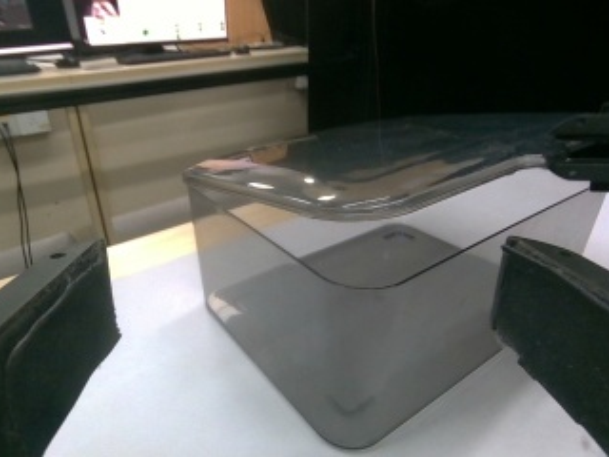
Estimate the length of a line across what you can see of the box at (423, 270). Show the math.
Physical span ≈ 24.3 cm
Endpoints: (218, 319), (588, 232)
Apparent span = sqrt((588 - 218)^2 + (319 - 232)^2) = 380 px
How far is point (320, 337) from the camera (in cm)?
18.1
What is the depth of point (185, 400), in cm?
23.2
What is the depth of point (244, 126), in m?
1.678
